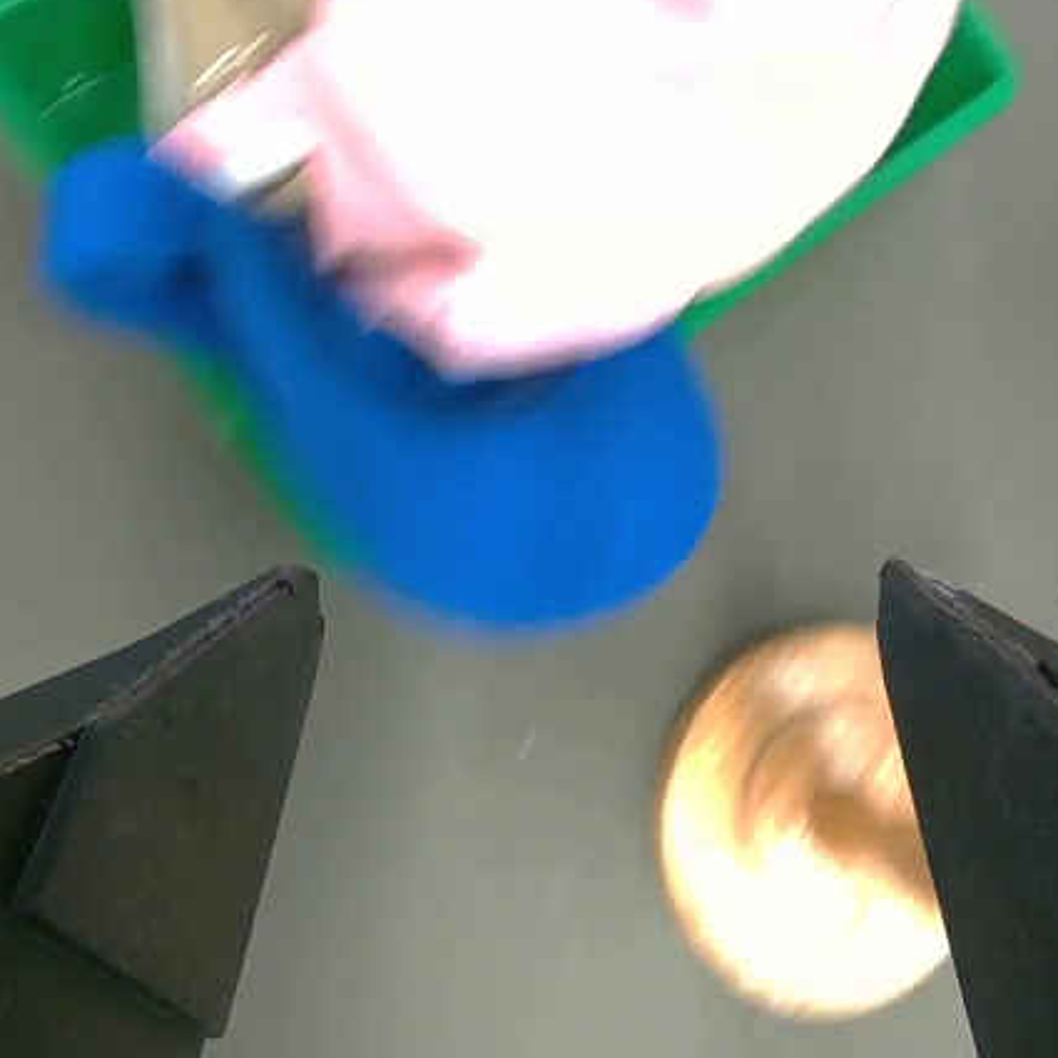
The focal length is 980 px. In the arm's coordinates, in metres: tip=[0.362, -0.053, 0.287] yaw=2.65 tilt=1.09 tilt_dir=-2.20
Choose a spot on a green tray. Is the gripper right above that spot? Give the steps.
Green tray: pixel (41, 48)
Where the gripper would land: (482, 621)
Gap right in the picture ≈ -0.161 m
Gap up in the picture ≈ 0.210 m
Picture right, in the arm's axes = (cos(yaw), sin(yaw)) = (cos(2.65), sin(2.65)) = (-0.882, 0.472)
Picture up, in the arm's axes = (-sin(yaw), cos(yaw)) = (-0.472, -0.882)
Move = gap right · picture right + gap up · picture up = -0.161 · (-0.882, 0.472) + 0.210 · (-0.472, -0.882) = (0.043, -0.261) m
New position = tip + move = (0.362, -0.053) + (0.043, -0.261) = (0.405, -0.314) m
Distance to move = √(0.043² + (-0.261)²) = 0.265 m
Lined up (within 0.02 m)? 0.265 ≥ 0.02, so no
